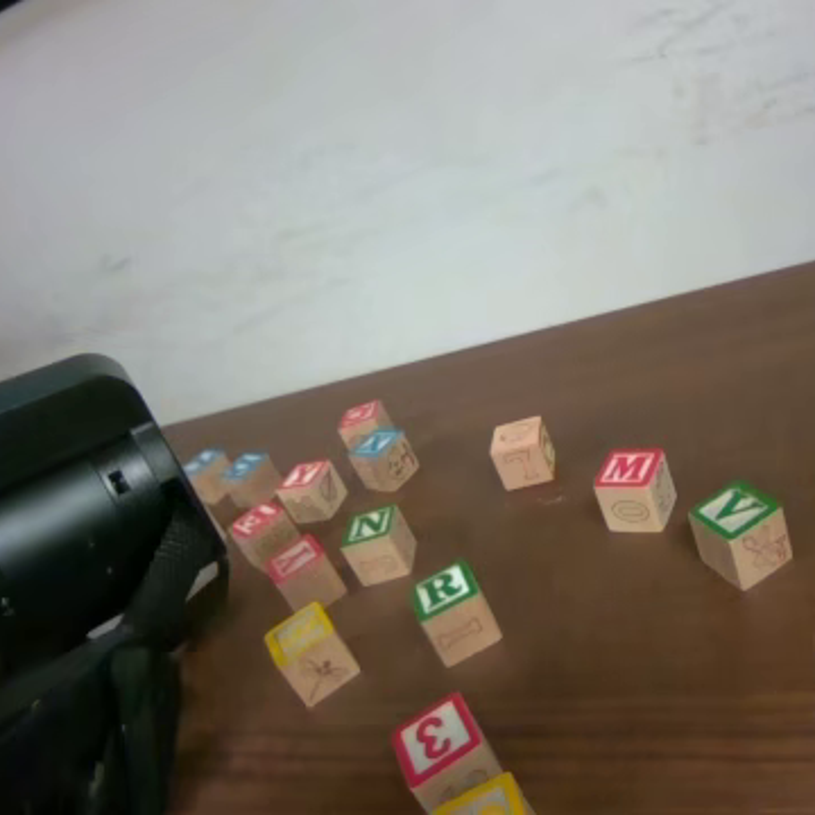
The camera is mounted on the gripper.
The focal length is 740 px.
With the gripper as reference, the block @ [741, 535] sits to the right.
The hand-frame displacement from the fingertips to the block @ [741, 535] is 9.3 centimetres to the right, 10.6 centimetres down and 18.7 centimetres forward.
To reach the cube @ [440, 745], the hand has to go left.
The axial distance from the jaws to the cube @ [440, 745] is 12.2 centimetres.
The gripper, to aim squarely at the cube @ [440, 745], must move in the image down.
